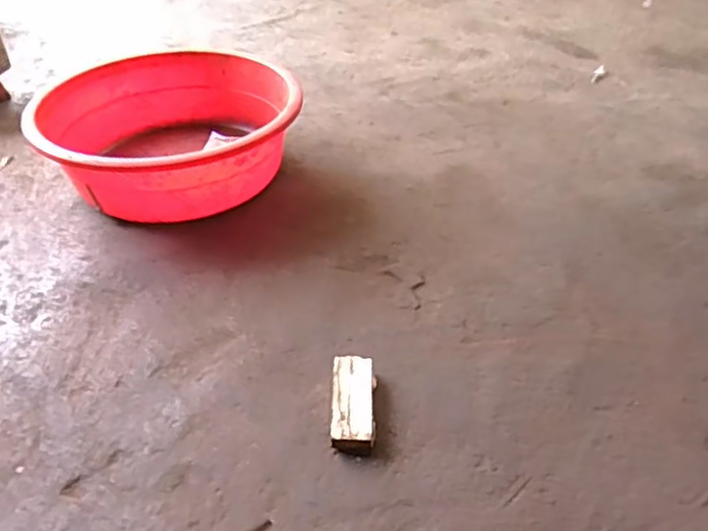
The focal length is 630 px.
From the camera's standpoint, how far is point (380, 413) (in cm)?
94.8

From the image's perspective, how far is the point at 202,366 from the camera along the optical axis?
1031mm

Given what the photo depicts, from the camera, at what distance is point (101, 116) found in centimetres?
152.3

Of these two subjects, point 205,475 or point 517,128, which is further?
point 517,128

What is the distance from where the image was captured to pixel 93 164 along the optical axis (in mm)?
1197

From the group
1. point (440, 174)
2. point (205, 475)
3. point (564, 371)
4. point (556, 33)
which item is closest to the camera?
point (205, 475)

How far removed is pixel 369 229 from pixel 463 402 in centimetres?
46.1

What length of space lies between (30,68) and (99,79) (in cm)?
64.4

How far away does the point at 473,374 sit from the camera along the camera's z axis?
1.005 m

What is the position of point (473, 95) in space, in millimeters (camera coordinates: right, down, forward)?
(332, -474, 1763)

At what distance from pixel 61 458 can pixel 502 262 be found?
80.9 cm

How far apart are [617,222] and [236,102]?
94.7cm

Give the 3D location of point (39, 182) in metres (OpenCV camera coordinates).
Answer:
(-0.731, -0.193, 1.474)

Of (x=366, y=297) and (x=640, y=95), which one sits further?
(x=640, y=95)

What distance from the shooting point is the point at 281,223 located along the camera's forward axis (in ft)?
4.358

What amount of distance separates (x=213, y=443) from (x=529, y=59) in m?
1.516

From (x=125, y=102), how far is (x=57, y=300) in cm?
62.1

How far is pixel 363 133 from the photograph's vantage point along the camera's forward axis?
1.617m

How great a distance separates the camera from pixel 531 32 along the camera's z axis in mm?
2080

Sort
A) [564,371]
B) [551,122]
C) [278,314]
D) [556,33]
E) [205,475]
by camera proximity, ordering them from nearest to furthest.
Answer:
1. [205,475]
2. [564,371]
3. [278,314]
4. [551,122]
5. [556,33]

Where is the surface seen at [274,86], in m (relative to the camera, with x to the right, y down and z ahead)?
(-0.192, -0.429, 1.523)

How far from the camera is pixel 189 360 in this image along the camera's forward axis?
1042 mm
